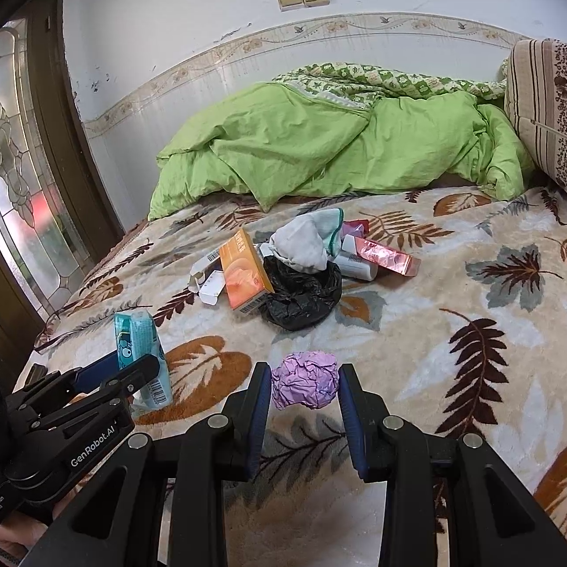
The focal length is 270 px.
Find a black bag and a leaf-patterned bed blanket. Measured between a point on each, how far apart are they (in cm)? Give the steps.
Black bag: pixel (303, 298), depth ≈ 26.6 cm
Leaf-patterned bed blanket: pixel (522, 333), depth ≈ 20.0 cm
Gap in the image plane ≈ 22.0 cm
Depth gap = 26.6 - 20.0 = 6.6 cm
Distance = √(gap in the image plane² + depth gap²) = √(22.0² + 6.6²) = 23.0 cm
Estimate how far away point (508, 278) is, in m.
0.26
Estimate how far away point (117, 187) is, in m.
0.96
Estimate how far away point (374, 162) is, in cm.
54.5
